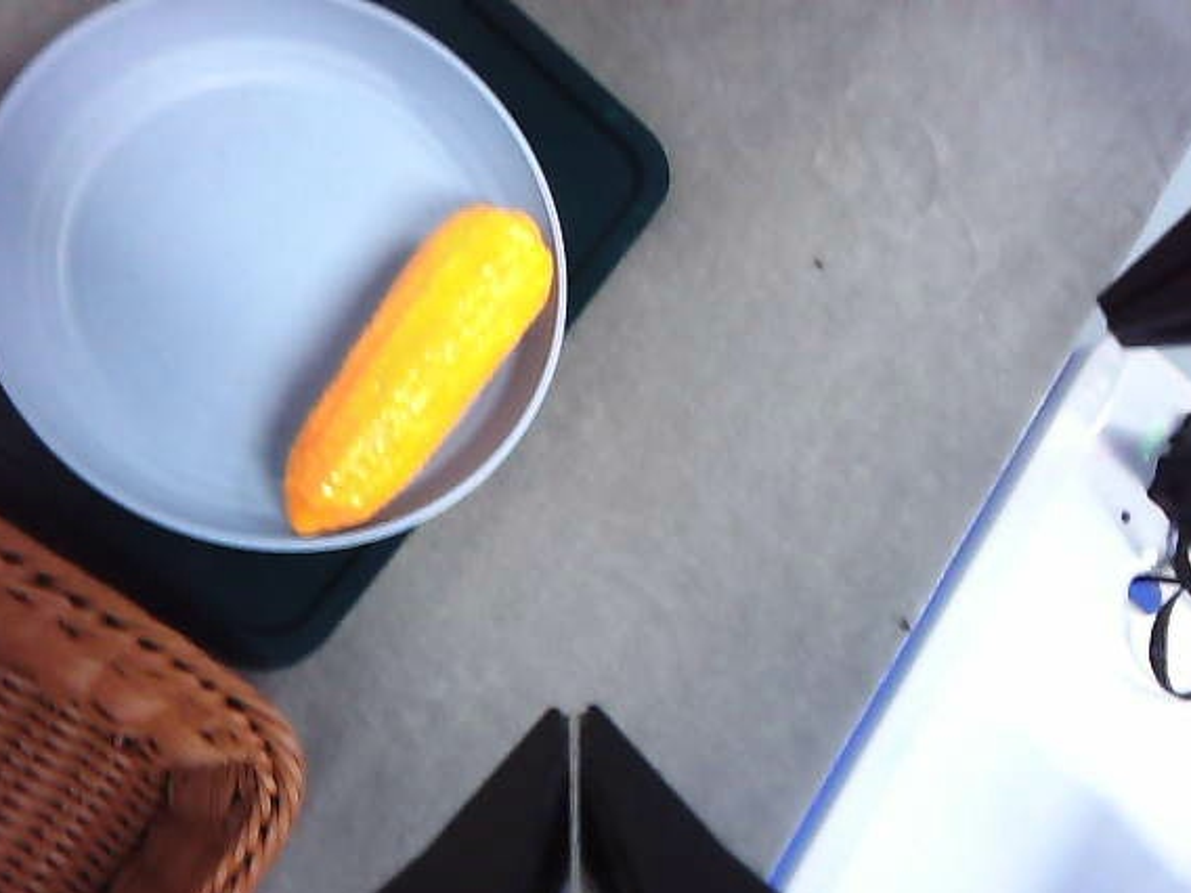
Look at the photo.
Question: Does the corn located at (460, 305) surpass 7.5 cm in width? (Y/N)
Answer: N

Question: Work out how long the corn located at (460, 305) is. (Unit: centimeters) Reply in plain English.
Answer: Approximately 14.0 cm.

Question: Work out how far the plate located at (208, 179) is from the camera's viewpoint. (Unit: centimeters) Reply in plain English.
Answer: 35.8 cm or so.

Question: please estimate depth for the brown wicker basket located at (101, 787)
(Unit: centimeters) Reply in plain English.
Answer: 31.8 cm from the camera.

